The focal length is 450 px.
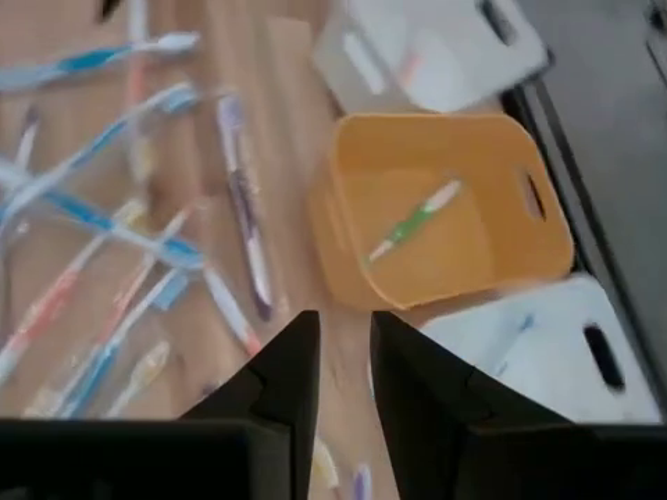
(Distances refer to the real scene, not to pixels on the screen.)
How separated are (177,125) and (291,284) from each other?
0.15 metres

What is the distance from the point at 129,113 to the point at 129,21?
93 mm

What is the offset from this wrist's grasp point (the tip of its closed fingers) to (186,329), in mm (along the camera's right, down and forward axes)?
(-105, 36, 197)

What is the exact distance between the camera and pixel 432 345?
0.09m

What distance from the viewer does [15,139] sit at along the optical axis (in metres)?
0.29

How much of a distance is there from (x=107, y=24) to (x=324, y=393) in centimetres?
34.0

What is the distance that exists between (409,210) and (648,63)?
2.89 meters

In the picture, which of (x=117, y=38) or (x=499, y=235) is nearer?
(x=117, y=38)

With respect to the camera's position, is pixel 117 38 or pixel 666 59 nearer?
pixel 117 38

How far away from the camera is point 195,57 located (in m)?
0.38

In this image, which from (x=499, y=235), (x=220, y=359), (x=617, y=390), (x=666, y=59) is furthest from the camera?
(x=666, y=59)

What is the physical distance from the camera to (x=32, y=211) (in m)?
0.27

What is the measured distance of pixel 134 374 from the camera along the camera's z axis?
27.9 centimetres

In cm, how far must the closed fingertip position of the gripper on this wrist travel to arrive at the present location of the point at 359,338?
25.8

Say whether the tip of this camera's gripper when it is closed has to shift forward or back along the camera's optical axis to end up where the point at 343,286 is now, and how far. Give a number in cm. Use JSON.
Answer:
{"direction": "forward", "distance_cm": 22.4}

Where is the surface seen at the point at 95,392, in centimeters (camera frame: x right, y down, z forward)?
(-14.6, 8.8, 26.6)

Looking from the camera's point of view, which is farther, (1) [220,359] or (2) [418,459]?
(1) [220,359]

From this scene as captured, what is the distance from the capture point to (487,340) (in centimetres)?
40.3

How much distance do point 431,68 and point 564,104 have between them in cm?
197.8

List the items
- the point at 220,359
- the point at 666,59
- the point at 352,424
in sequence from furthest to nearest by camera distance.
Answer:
the point at 666,59 → the point at 352,424 → the point at 220,359

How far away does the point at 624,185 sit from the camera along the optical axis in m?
2.12

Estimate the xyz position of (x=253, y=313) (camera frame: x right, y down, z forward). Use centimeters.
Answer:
(-5.9, 4.7, 33.0)

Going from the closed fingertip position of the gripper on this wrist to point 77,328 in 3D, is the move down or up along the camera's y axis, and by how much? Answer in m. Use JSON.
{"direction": "down", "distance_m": 0.031}

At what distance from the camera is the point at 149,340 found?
11.41 inches

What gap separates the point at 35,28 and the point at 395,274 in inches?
13.46

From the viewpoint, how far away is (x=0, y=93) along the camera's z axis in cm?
30.0

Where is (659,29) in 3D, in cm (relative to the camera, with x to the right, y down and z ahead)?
(188.6, -127.7, 274.2)
